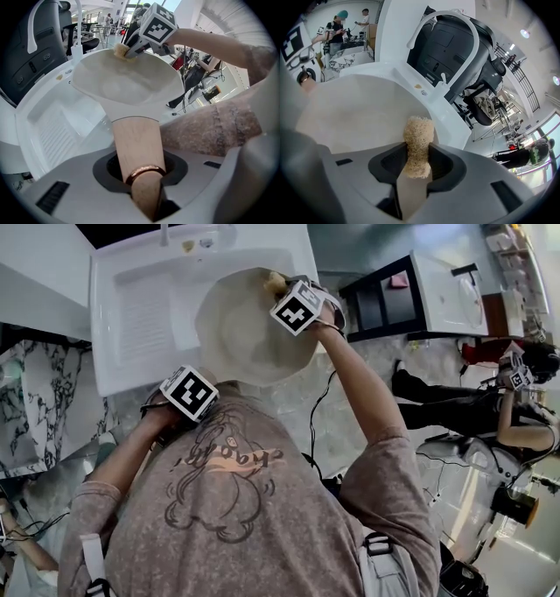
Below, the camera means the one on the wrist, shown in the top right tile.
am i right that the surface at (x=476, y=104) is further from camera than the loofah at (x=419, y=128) yes
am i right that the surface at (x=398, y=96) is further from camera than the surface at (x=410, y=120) yes
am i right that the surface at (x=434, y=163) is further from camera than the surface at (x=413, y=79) no
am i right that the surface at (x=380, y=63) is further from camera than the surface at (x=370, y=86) yes
